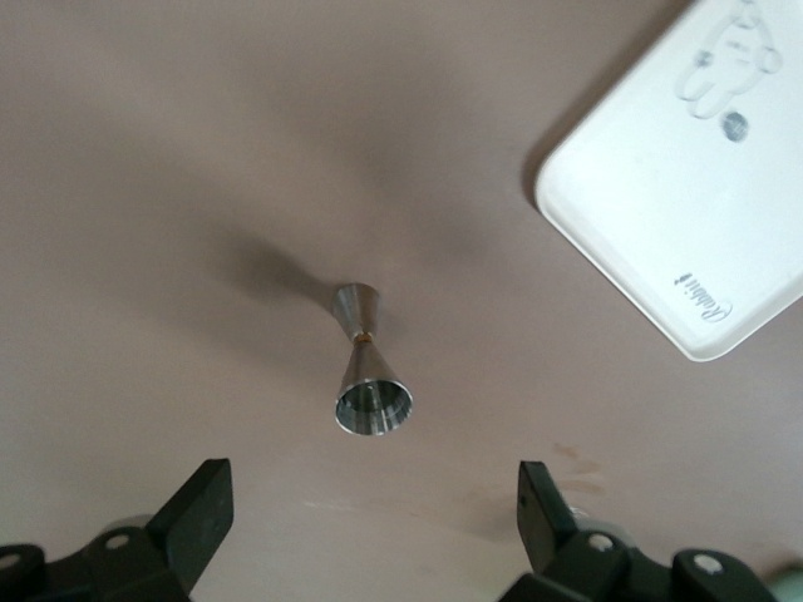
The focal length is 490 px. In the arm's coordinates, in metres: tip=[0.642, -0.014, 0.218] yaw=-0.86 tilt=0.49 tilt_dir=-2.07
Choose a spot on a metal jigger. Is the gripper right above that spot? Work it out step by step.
Metal jigger: at (374, 401)
Spot straight below the gripper: (330, 236)
Gap right in the image ~ 0.014 m
Gap up in the image ~ -0.076 m
Image right, in the arm's axes = (cos(yaw), sin(yaw)) = (cos(-0.86), sin(-0.86)) = (0.652, -0.758)
Image up, in the arm's axes = (-sin(yaw), cos(yaw)) = (0.758, 0.652)
Move = gap right * image right + gap up * image up = 0.014 * (0.652, -0.758) + (-0.076) * (0.758, 0.652) = (-0.048, -0.060) m
Goal = tip + move = (0.642, -0.014) + (-0.048, -0.060) = (0.594, -0.074) m
Distance to move = sqrt((-0.048)**2 + (-0.060)**2) = 0.077 m
Lined up (within 0.02 m)? 0.077 >= 0.02, so no
